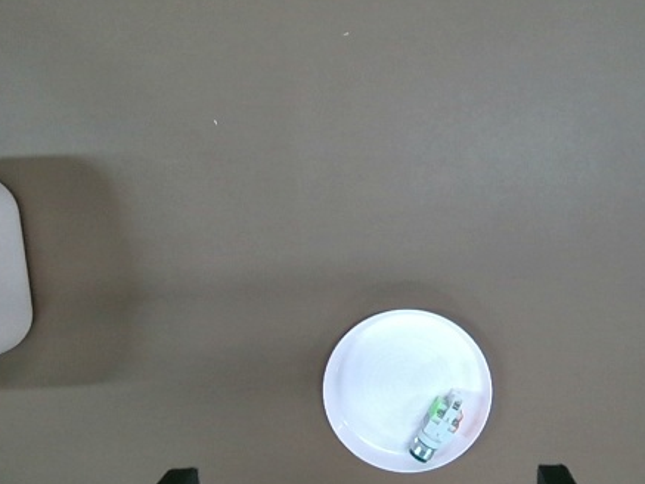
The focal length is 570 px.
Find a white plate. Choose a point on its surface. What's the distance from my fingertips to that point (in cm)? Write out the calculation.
Where the fingertips would meet: pixel (368, 477), depth: about 16.4 cm
White plate: pixel (400, 359), depth: about 63.1 cm
Ahead = object depth - fingertip depth = 63.1 - 16.4 = 46.7 cm
Right of the fingertips: about 0.5 cm
Down from the fingertips: about 3.9 cm
Straight-line distance = sqrt(ahead^2 + right^2 + down^2) = sqrt(46.7^2 + 0.5^2 + 3.9^2) = 46.9 cm
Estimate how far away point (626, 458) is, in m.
0.644
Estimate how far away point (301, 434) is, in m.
0.649
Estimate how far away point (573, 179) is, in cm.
60.8
